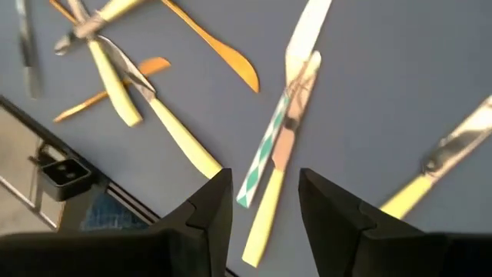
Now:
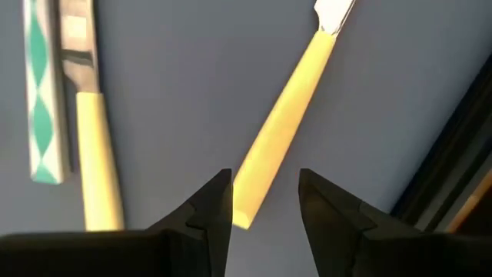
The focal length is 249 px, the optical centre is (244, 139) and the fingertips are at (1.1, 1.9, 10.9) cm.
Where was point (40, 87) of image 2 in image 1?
[260, 163]
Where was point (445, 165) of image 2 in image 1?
out of view
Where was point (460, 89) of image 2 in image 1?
out of view
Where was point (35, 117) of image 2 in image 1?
[251, 174]
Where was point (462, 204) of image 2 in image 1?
out of view
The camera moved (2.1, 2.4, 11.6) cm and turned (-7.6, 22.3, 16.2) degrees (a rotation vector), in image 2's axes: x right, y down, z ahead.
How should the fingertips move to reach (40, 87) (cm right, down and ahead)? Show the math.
Same point in image 1: (260, 163)
Lens distortion: small
Without the rotation = (260, 163) rotated by (7.6, -22.3, -16.2) degrees = (163, 139)
Shift in x = 163 - 40 = 123 px
Pixels from centre = 163 - 244 = -81 px
Depth = (focal length · move right - pixels from centre · move ahead) / shift = (249 · 2.1 - (-81) · 11.6) / 123 = (522.9 - (-939.6)) / 123 = 1462.5 / 123 = 11.9 cm
Right of the camera ≈ -9.9 cm
Down from the camera ≈ -2.5 cm
From the fingertips = (right, down, depth) - fingertips = (-9.9, -2.5, 11.9) - (1.1, 1.9, 10.9) = (-11.0, -4.4, 1.0) cm
If I closed now, would that point be between the fingertips? no
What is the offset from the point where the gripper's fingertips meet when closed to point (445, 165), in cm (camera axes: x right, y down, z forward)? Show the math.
Same point in image 1: out of view, so can't triangulate
Depth ≈ 14.1 cm
Right of the camera ≈ 11.6 cm
Down from the camera ≈ 1.5 cm
From the fingertips = (right, down, depth) - fingertips = (11.6, 1.5, 14.1) - (1.1, 1.9, 10.9) = (10.5, -0.4, 3.2) cm
If I closed now, would that point be between the fingertips? no
